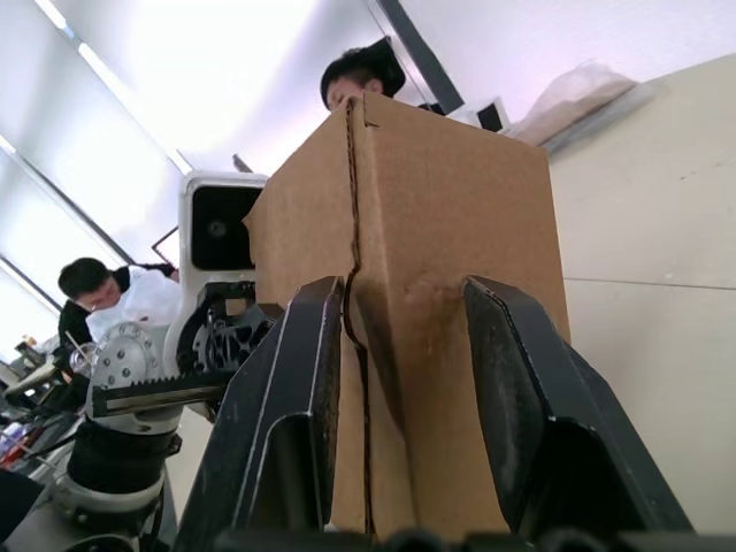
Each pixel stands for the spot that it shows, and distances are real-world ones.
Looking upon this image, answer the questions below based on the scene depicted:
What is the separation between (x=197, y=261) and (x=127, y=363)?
109 millimetres

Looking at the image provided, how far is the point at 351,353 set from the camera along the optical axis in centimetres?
10.1

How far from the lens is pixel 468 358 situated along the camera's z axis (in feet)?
0.33

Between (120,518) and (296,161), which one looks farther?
(120,518)

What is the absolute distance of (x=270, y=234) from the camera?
0.17 metres

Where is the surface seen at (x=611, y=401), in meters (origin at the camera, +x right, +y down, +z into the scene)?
(0.034, 0.018, 0.062)

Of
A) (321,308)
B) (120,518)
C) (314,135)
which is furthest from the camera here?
(120,518)

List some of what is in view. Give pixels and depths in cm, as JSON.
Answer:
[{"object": "box", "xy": [449, 196], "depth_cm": 10.7}]

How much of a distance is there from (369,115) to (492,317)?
51 mm

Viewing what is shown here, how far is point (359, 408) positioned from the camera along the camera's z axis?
0.327 feet

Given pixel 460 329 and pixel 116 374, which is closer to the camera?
pixel 460 329

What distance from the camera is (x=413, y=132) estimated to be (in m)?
0.10

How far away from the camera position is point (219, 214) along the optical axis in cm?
20.3

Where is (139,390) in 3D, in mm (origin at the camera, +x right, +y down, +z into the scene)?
(-82, 42, 159)

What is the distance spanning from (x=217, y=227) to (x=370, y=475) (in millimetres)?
142

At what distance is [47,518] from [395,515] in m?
0.28

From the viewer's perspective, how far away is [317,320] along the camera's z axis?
0.07m

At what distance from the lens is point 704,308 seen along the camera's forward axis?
267 millimetres
